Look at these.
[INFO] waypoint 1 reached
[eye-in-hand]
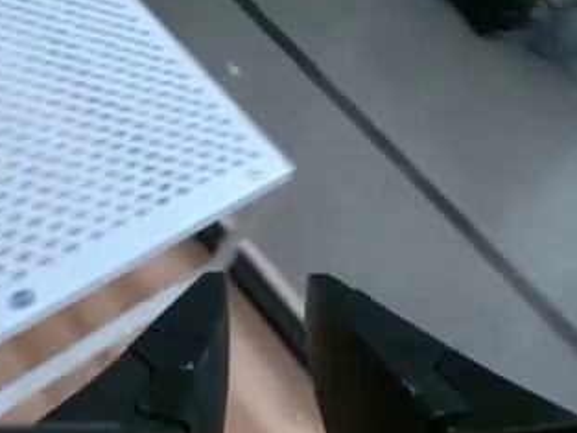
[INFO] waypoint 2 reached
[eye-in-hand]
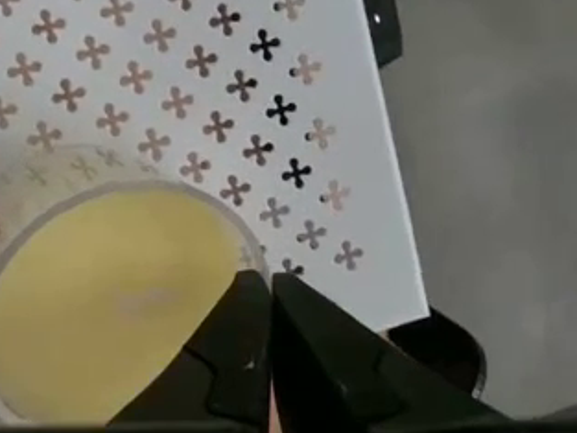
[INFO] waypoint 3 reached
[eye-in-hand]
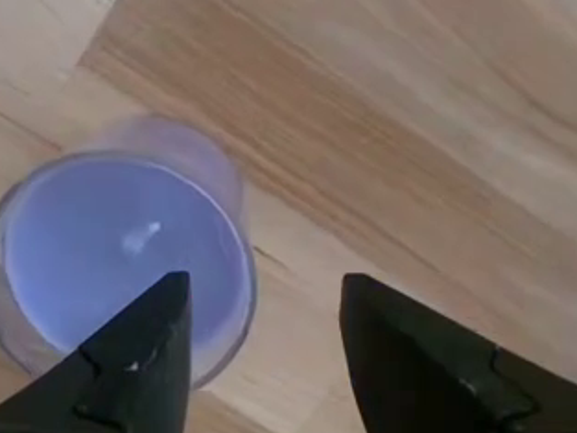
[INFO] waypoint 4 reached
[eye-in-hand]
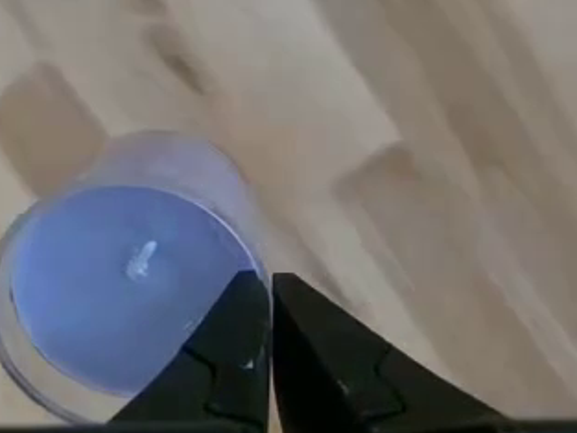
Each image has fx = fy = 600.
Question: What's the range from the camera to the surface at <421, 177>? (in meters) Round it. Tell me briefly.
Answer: Somewhere near 0.2 meters.

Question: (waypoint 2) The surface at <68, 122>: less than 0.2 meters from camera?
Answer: Yes

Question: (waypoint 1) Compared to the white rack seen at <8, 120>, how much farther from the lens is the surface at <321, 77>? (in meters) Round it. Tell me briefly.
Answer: That's about 1.9 meters.

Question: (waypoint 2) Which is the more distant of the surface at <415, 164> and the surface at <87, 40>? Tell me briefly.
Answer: The surface at <415, 164>, it's more distant.

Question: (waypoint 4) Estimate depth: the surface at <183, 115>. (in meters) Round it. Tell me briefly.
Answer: I'd say 0.2 meters.

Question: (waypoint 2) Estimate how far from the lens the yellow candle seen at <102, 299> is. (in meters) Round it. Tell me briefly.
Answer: Roughly 0.1 meters.

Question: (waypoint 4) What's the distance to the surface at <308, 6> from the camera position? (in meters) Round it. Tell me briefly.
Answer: Roughly 0.2 meters.

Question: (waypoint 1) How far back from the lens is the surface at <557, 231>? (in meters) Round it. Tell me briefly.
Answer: Looks like 2.4 meters.

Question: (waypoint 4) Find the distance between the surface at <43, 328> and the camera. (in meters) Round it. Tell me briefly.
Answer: It's 0.1 meters away.

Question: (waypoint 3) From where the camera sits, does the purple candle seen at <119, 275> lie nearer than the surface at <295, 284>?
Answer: Yes

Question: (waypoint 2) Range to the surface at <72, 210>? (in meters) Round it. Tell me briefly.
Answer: Looks like 0.1 meters.

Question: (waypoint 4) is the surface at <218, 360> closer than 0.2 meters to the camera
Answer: Yes

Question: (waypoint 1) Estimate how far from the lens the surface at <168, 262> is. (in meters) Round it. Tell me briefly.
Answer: The surface at <168, 262> sits about 0.5 meters away.

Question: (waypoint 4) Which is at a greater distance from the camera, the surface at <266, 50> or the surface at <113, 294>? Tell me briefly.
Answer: I think the surface at <266, 50>.

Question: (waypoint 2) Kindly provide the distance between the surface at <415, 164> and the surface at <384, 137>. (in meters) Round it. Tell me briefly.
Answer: Somewhere around 1.2 meters.

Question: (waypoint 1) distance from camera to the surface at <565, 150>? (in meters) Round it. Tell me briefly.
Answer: It's roughly 2.7 meters from the lens.

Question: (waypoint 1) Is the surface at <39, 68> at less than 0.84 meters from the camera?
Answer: Yes

